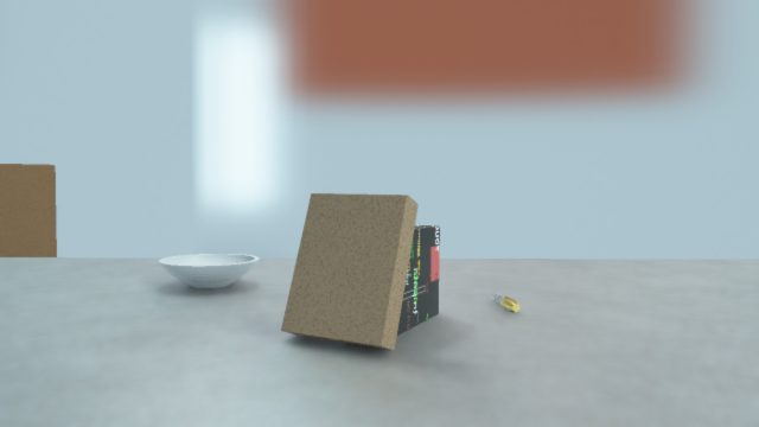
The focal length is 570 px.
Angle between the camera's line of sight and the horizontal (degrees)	3
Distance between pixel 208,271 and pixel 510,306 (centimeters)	29.0
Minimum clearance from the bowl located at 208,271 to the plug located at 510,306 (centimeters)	24.4
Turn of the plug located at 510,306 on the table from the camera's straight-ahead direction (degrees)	9
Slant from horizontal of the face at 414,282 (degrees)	90
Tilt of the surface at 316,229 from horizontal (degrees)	69
